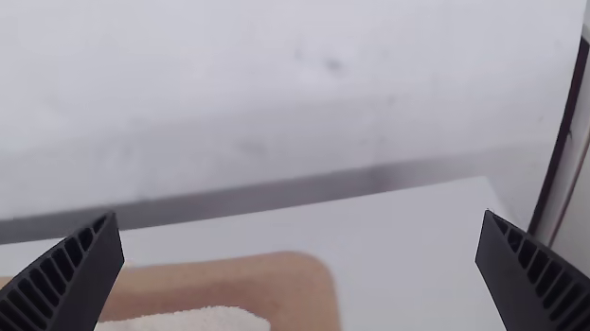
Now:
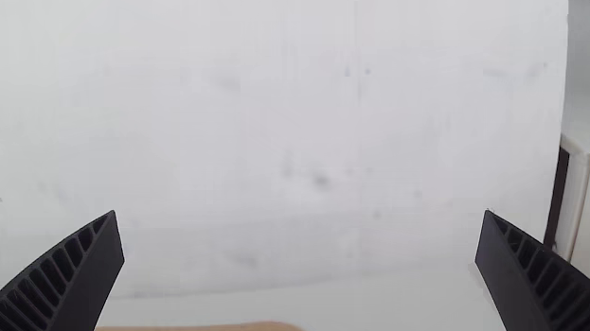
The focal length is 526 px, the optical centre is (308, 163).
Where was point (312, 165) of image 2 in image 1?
[322, 51]
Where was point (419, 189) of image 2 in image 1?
[435, 74]
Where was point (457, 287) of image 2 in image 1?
[482, 208]
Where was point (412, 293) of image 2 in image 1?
[435, 214]
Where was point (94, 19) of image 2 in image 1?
out of view
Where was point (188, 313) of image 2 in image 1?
[201, 244]
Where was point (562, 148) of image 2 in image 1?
[583, 38]
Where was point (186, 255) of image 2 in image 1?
[191, 149]
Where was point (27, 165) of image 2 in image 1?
[19, 80]
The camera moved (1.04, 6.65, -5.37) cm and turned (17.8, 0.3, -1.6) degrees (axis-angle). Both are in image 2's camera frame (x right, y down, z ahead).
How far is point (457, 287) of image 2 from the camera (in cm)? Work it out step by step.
Same point in image 1: (482, 208)
Lens distortion: too large to triangulate
Estimated depth ≈ 49.8 cm
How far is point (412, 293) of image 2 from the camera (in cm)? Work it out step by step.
Same point in image 1: (435, 214)
Lens distortion: too large to triangulate
Estimated depth ≈ 49.6 cm
